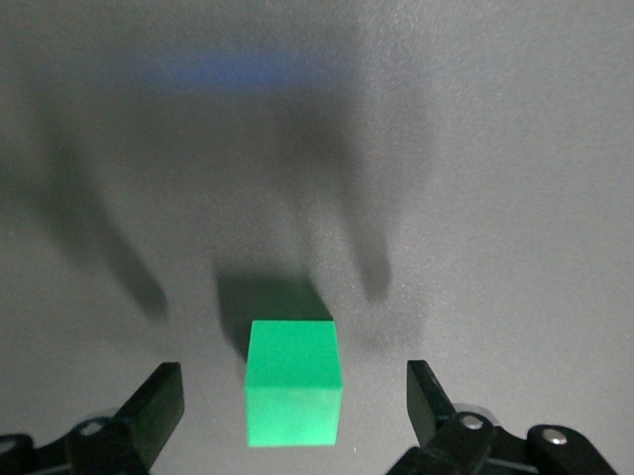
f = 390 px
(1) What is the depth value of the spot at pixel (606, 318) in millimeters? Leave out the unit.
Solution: 174
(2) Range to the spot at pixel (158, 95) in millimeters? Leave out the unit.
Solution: 114
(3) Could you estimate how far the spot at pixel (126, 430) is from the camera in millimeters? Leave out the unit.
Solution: 112
